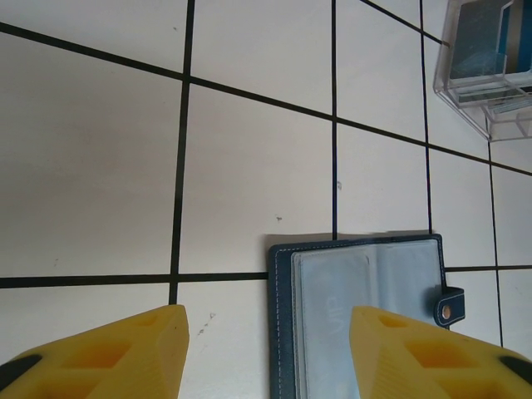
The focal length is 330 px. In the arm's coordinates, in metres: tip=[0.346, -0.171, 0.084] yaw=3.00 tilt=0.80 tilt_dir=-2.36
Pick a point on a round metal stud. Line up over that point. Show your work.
Round metal stud: pixel (447, 308)
Spot straight below the gripper: (185, 292)
Offset right in the image: about 0.185 m
Offset up in the image: about -0.021 m
Image right, in the arm's axes = (cos(yaw), sin(yaw)) = (cos(3.00), sin(3.00)) = (-0.990, 0.141)
Image up, in the arm's axes = (-sin(yaw), cos(yaw)) = (-0.141, -0.990)
Move = offset right * image right + offset up * image up = 0.185 * (-0.990, 0.141) + (-0.021) * (-0.141, -0.990) = (-0.180, 0.047) m
Goal = tip + move = (0.346, -0.171) + (-0.180, 0.047) = (0.166, -0.124) m
Distance to move = sqrt((-0.180)^2 + 0.047^2) = 0.186 m
Lined up before moving (within 0.02 m)? 0.186 >= 0.02, so no
